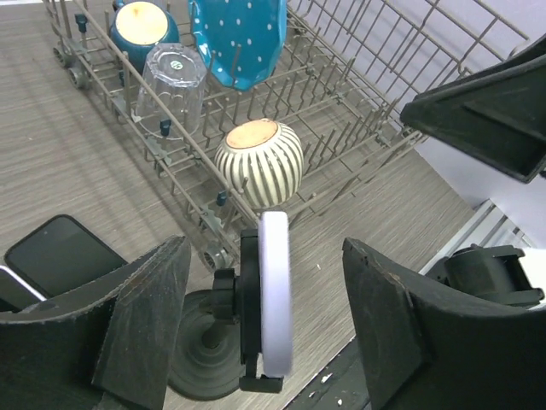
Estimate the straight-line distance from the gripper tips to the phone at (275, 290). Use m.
0.020 m
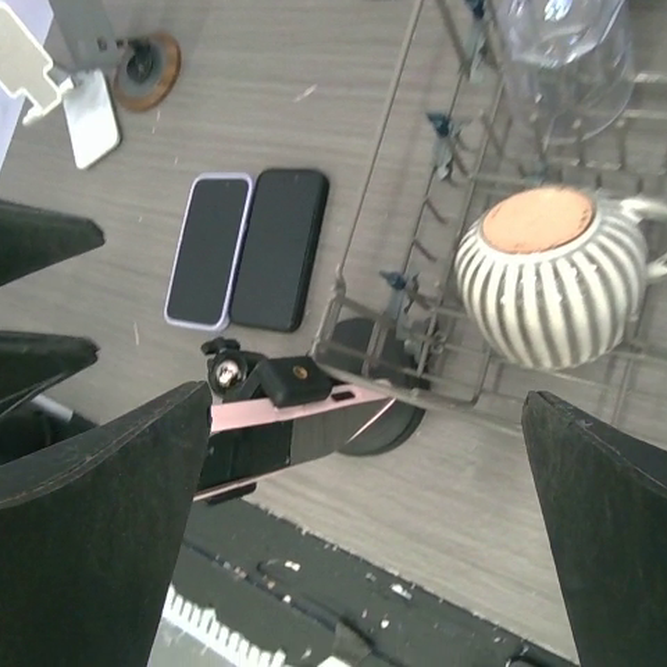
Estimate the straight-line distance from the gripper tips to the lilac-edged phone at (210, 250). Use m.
0.406 m
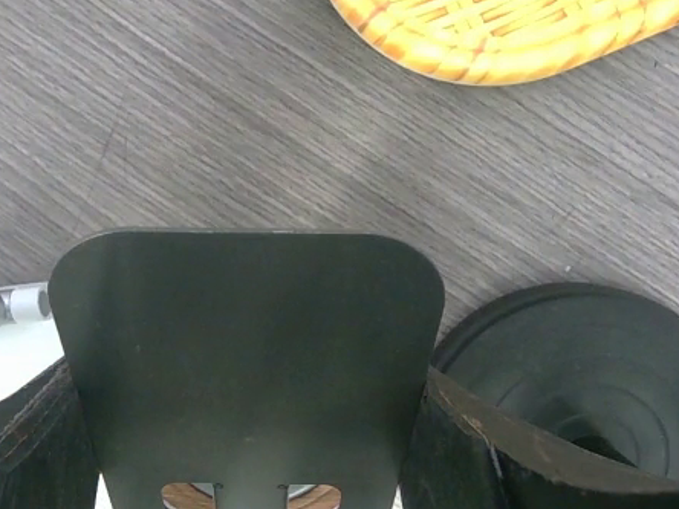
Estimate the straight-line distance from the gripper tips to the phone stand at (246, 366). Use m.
0.036 m
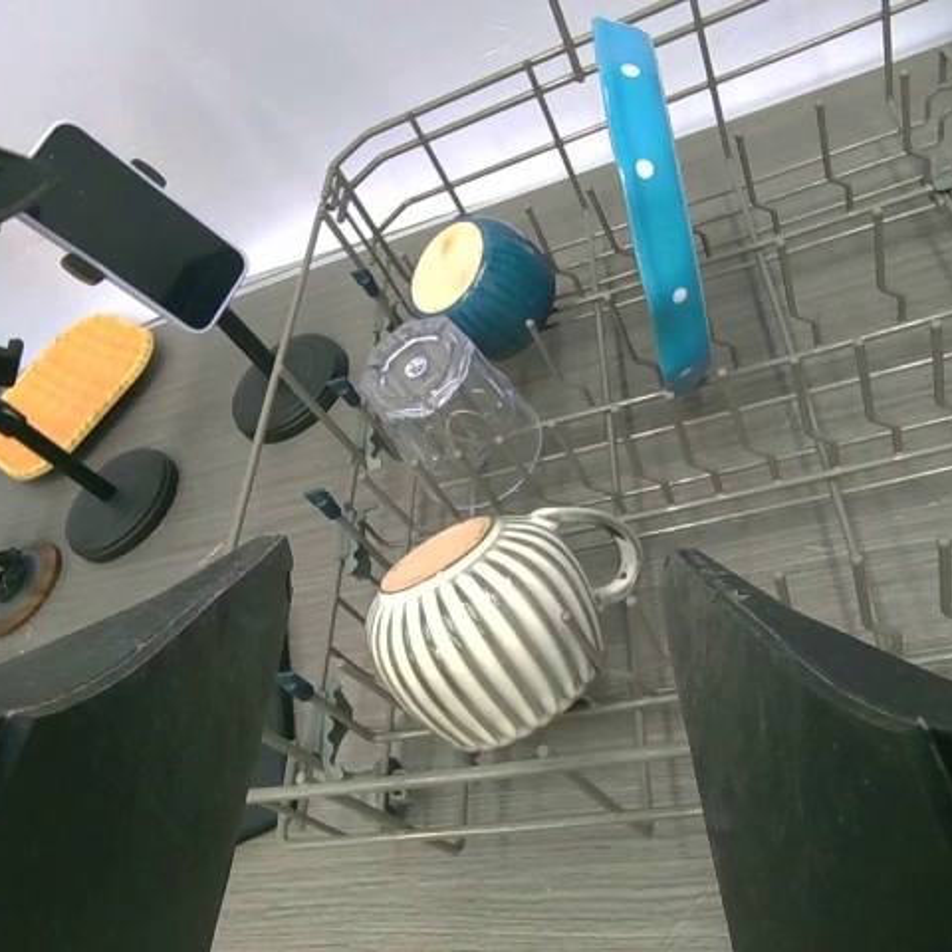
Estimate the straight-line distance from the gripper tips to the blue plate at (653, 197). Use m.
0.233 m
